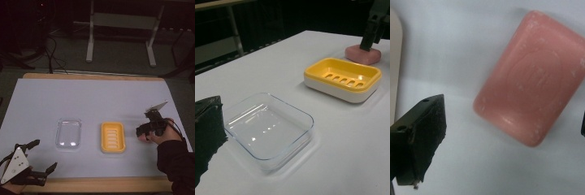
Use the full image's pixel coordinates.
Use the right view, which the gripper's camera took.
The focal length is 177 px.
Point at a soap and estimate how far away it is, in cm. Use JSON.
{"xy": [535, 77], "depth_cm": 11.0}
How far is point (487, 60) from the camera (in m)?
0.139
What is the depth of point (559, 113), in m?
0.114
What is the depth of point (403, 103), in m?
0.149
